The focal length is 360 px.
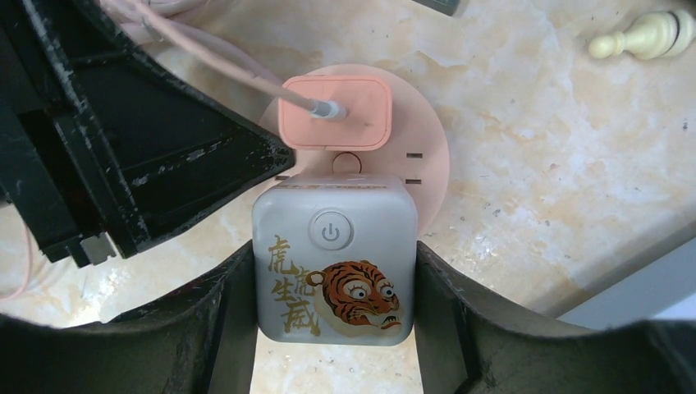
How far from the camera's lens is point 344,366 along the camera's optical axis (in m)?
0.221

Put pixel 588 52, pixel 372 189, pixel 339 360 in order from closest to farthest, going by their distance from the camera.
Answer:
pixel 372 189 → pixel 588 52 → pixel 339 360

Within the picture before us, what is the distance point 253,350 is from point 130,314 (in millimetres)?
57

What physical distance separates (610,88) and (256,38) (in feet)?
0.641

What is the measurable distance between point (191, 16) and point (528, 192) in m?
0.218

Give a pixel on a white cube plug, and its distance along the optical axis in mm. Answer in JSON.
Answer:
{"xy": [332, 263], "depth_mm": 117}

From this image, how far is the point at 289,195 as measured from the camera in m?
0.117

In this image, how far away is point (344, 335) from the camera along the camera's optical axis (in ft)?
0.393

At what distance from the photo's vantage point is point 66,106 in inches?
3.93

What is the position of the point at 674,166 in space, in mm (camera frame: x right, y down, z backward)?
(174, -18, -187)

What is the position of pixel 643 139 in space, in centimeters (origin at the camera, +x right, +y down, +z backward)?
(15.8, -3.2, -18.7)

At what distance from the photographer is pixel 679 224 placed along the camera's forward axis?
0.190m

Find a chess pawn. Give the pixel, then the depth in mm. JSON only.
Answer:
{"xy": [648, 37], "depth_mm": 166}

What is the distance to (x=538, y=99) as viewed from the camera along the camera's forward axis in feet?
0.625

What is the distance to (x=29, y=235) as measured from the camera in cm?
23.5

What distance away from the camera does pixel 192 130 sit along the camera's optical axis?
0.133 m

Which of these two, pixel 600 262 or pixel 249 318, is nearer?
pixel 249 318

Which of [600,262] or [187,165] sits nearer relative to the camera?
[187,165]

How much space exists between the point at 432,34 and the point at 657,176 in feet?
0.469
